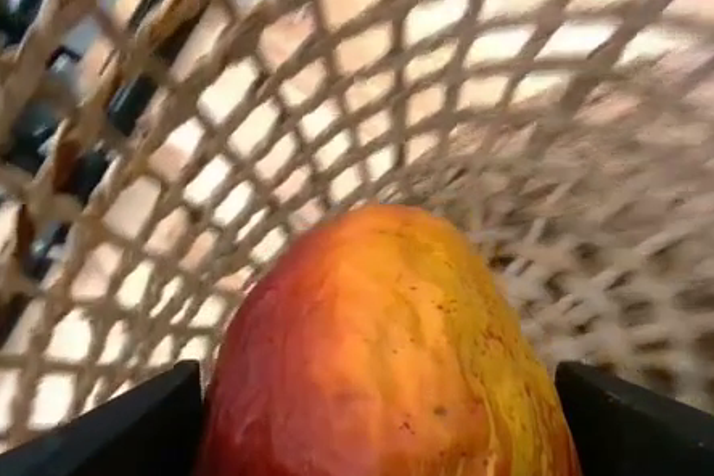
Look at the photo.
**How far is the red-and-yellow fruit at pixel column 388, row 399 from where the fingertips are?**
The distance from the fingertips to the red-and-yellow fruit at pixel column 388, row 399 is 3.4 centimeters.

